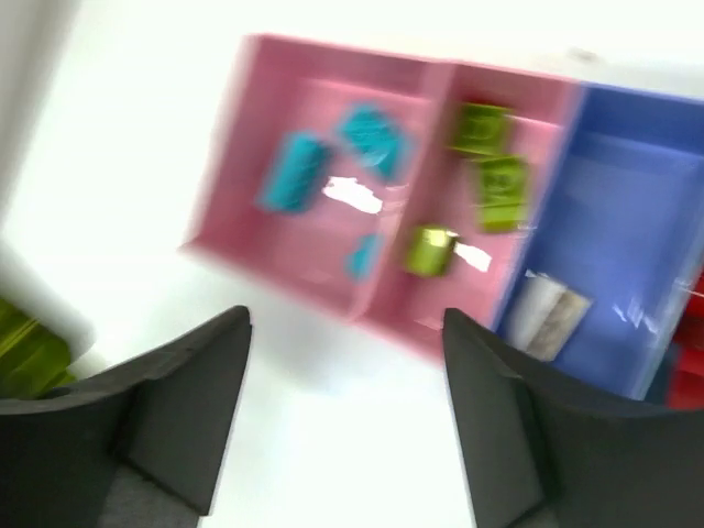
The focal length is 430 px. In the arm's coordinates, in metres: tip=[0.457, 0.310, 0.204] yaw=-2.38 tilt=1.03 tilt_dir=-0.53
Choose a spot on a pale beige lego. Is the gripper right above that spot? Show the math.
Pale beige lego: pixel (550, 314)
Spot straight below the gripper: (458, 310)
Gap right in the image ≈ 0.062 m
Gap up in the image ≈ -0.001 m
Image right, in the arm's axes = (cos(yaw), sin(yaw)) = (cos(-2.38), sin(-2.38)) = (-0.724, -0.690)
Image up, in the arm's axes = (-sin(yaw), cos(yaw)) = (0.690, -0.724)
Move = gap right · image right + gap up · image up = 0.062 · (-0.724, -0.690) + (-0.001) · (0.690, -0.724) = (-0.046, -0.042) m
Target = tip + move = (0.457, 0.310) + (-0.046, -0.042) = (0.411, 0.268) m
Length of the move = √((-0.046)² + (-0.042)²) = 0.062 m
Lined up (within 0.02 m)? 0.062 ≥ 0.02, so no
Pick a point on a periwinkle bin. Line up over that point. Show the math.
Periwinkle bin: pixel (638, 165)
Spot straight below the gripper: (458, 310)
Gap right in the image ≈ 0.115 m
Gap up in the image ≈ 0.090 m
Image right, in the arm's axes = (cos(yaw), sin(yaw)) = (cos(-2.38), sin(-2.38)) = (-0.724, -0.690)
Image up, in the arm's axes = (-sin(yaw), cos(yaw)) = (0.690, -0.724)
Move = gap right · image right + gap up · image up = 0.115 · (-0.724, -0.690) + 0.090 · (0.690, -0.724) = (-0.021, -0.145) m
Target = tip + move = (0.457, 0.310) + (-0.021, -0.145) = (0.436, 0.165) m
Length of the move = √((-0.021)² + (-0.145)²) = 0.147 m
Lined up already (within 0.02 m)? 0.147 ≥ 0.02, so no
